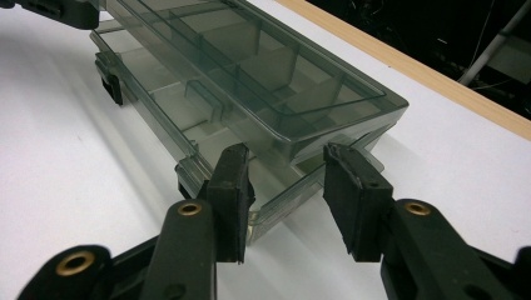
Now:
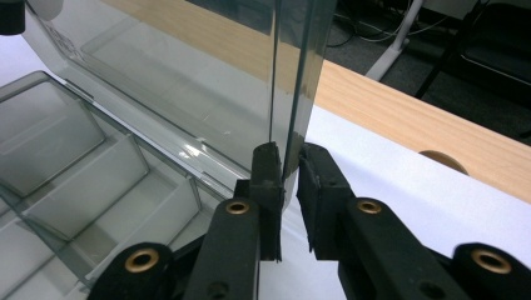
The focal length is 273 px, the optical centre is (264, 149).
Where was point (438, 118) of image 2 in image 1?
[514, 119]
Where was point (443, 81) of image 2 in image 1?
hidden
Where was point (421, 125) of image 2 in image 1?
[497, 120]
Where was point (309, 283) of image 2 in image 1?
[410, 178]
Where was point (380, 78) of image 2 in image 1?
hidden
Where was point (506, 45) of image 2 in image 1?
out of view
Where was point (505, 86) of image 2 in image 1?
out of view
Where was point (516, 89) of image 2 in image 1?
out of view
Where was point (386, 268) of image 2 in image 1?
on the gripper
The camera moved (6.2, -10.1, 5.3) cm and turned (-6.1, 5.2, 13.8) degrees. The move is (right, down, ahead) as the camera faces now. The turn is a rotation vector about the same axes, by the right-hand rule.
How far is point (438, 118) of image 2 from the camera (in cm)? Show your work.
Match in image 1: (514, 119)
Lens distortion: small
With the camera's turn undone = (514, 119) rotated by (6.1, -5.2, -13.8) degrees = (461, 39)
Shift in y = 39 - 118 = -79 px
Pixels from centre = 39 - 149 = -110 px
Depth = (focal length · move down - pixels from centre · move ahead) / shift = (273 · (-10.1) - (-110) · 5.3) / (-79) = (-2757.3 - (-583)) / (-79) = -2174.3 / (-79) = 27.5 cm
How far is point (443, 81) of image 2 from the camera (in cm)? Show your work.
Match in image 1: hidden, so can't triangulate
Depth by eye ≈ 135.5 cm
